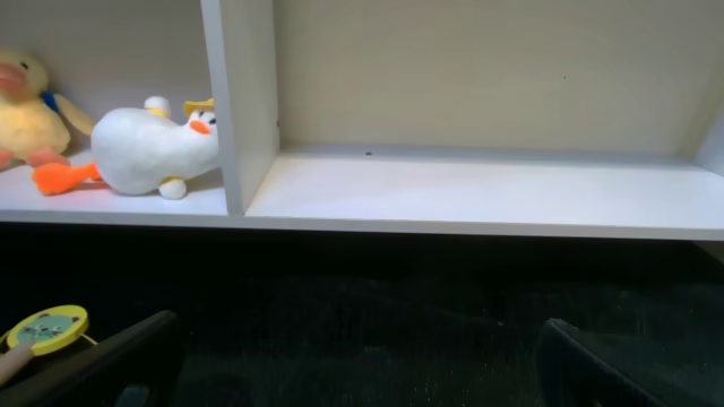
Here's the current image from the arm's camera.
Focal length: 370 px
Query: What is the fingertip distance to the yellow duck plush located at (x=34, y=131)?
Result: ~44.9 cm
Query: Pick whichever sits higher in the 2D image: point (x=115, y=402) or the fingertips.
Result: the fingertips
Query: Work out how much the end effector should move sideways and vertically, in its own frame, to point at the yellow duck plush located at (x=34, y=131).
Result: 34.1 cm left / 3.7 cm down
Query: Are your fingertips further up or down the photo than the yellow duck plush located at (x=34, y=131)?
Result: down
